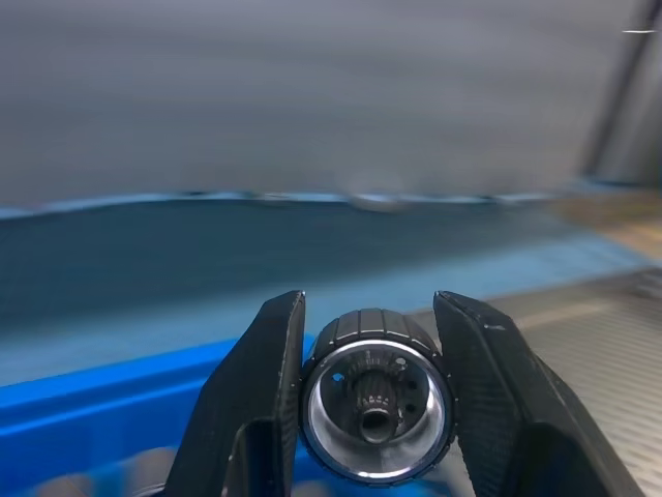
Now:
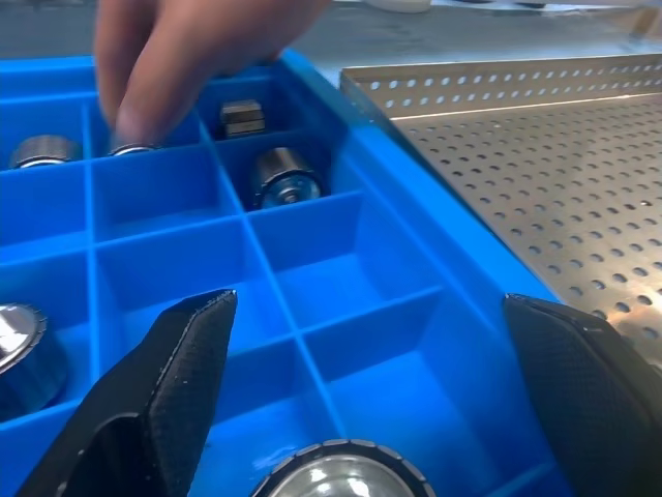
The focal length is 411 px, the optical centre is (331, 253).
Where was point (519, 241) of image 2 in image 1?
out of view
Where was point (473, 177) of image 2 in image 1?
hidden
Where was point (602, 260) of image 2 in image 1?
out of view
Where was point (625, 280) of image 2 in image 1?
out of view
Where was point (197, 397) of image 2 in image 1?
on the gripper
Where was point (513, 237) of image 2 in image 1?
out of view
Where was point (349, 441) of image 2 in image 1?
on the gripper
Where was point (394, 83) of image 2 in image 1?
hidden
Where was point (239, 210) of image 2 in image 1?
out of view
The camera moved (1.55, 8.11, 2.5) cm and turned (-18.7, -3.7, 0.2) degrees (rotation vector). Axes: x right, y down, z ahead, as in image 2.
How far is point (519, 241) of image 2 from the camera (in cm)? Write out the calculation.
Match in image 1: out of view, so can't triangulate
Depth by eye ≈ 22.2 cm
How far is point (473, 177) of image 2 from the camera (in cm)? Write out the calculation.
Match in image 1: hidden, so can't triangulate
Depth by eye ≈ 26.2 cm
